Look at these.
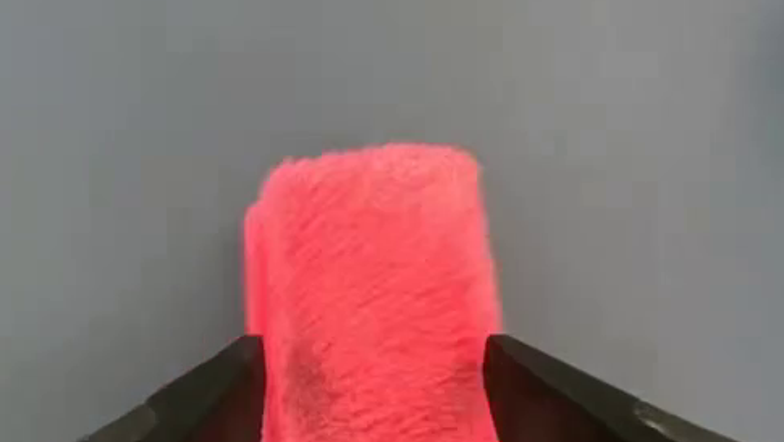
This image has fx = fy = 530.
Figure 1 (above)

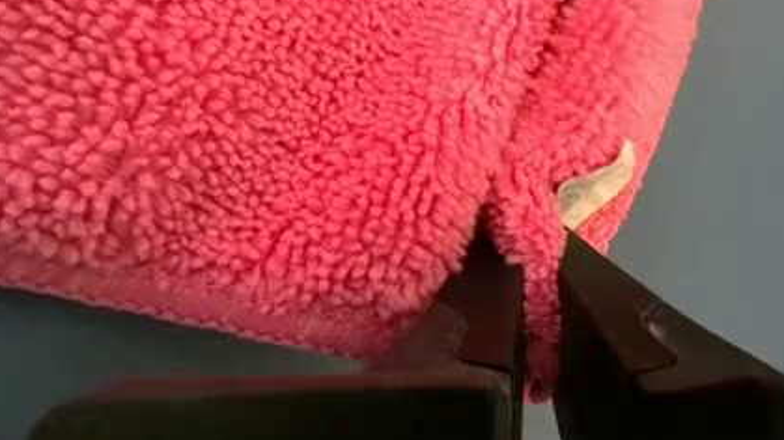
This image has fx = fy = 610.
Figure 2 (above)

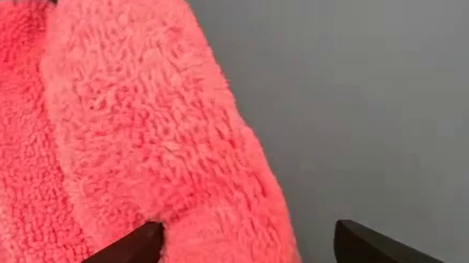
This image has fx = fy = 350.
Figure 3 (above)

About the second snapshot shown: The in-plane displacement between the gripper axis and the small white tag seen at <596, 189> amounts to 0.011 m right and 0.013 m up.
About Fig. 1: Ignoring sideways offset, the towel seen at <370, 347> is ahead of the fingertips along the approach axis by 0.007 m.
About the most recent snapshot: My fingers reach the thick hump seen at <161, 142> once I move 0.027 m left, 0.030 m up and 0.003 m forward.
